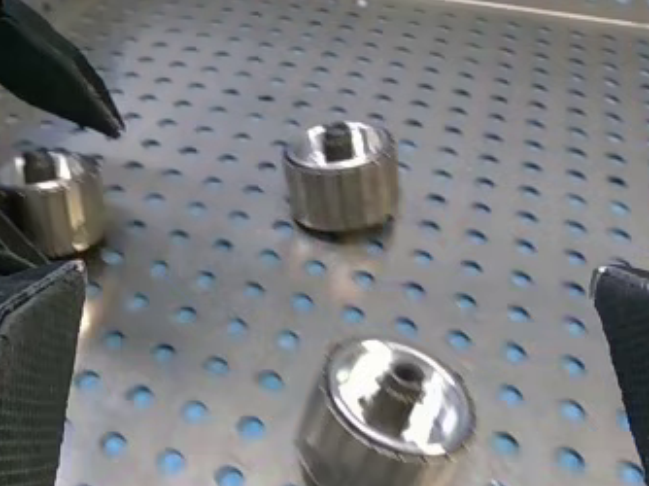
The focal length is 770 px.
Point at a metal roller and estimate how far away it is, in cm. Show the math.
Pixel: (342, 164)
Opposite edges: (286, 176), (397, 176)
Apparent size = 397 − 286 = 111 px
Real size ≈ 3.4 cm
Depth = focal length × real size / apparent size = 770 × 3.4 / 111 = 23.6 cm
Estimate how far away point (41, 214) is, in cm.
21.8
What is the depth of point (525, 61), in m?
0.33
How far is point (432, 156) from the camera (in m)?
0.27
